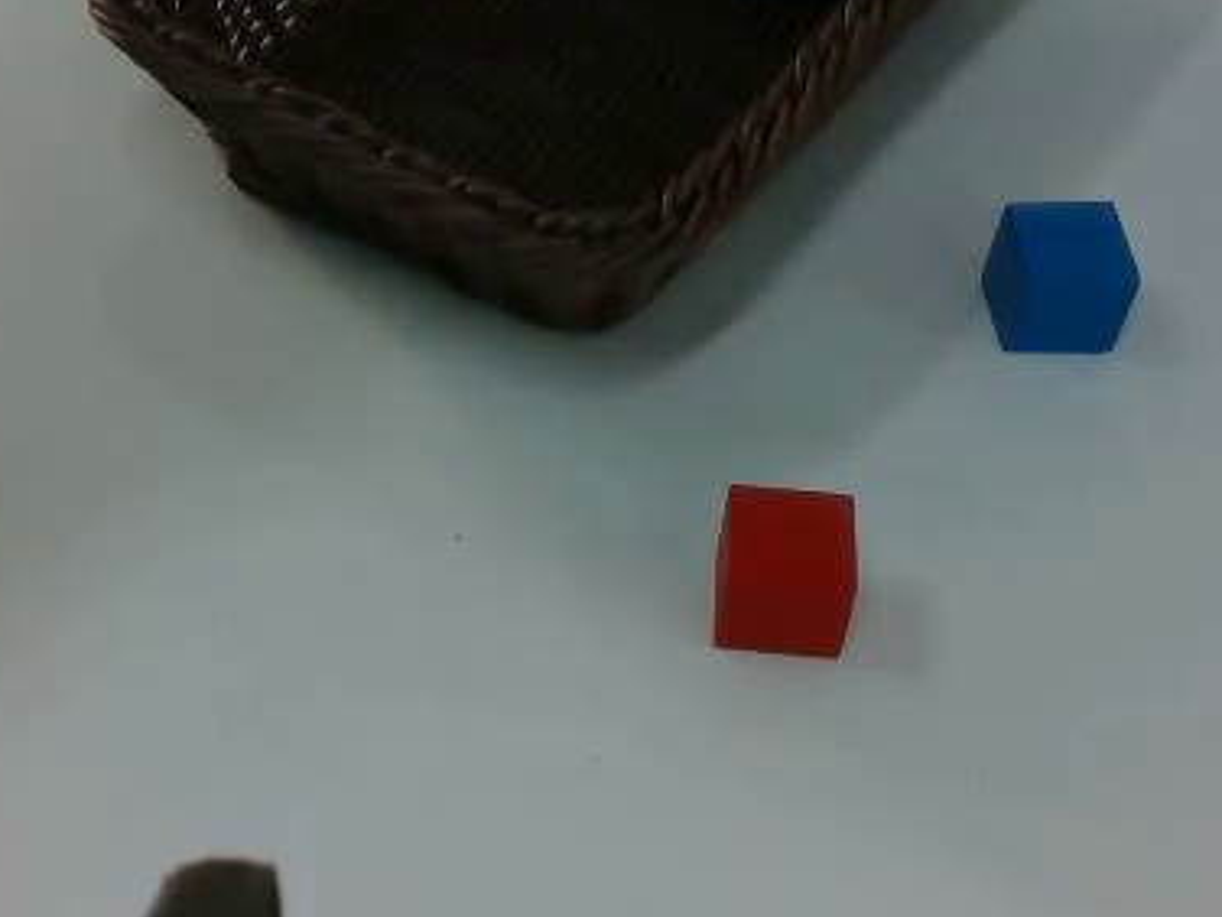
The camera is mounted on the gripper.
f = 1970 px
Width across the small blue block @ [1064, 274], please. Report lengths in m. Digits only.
0.041
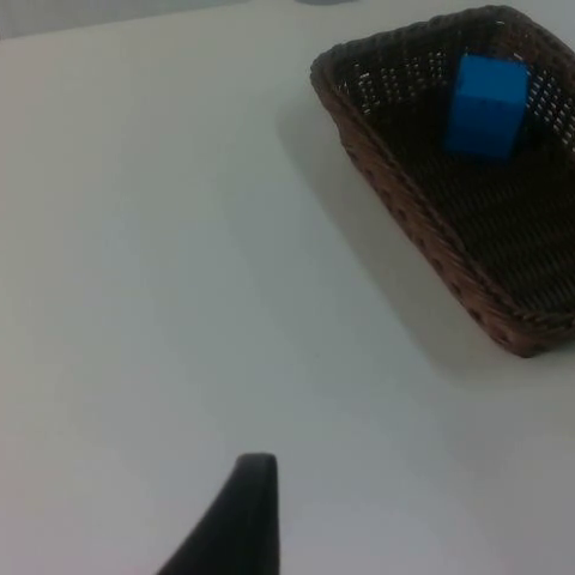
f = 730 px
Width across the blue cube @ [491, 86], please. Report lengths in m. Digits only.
0.050
